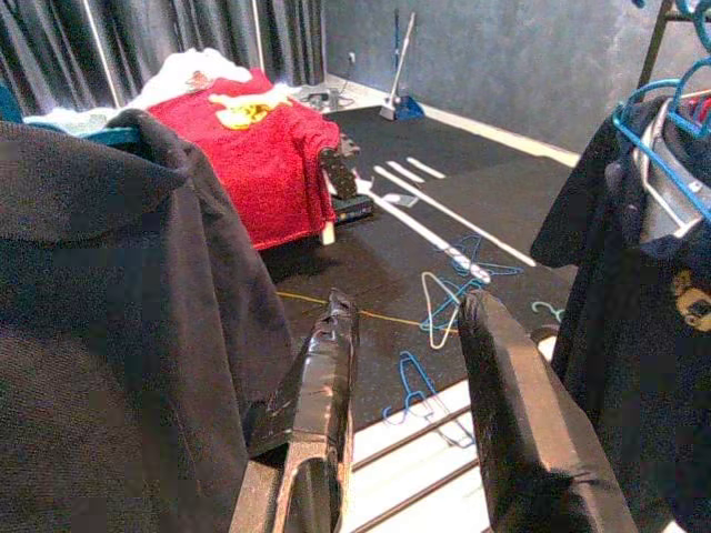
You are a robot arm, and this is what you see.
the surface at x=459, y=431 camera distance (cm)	98.0
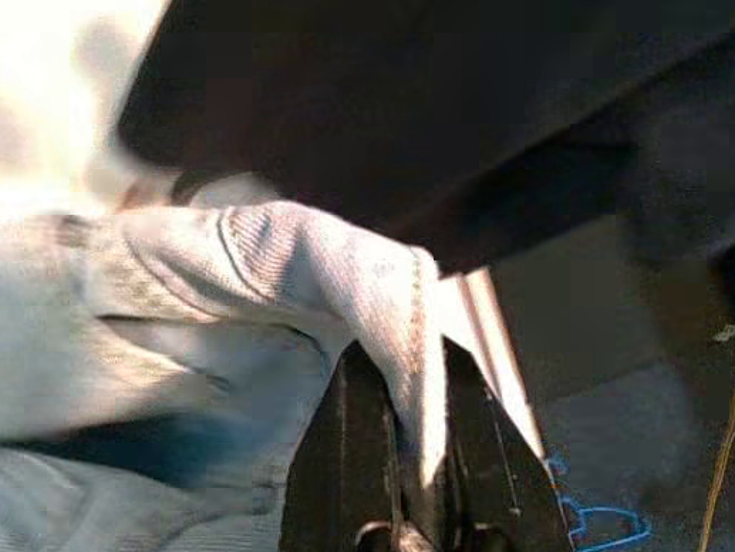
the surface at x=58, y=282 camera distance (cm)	11.0
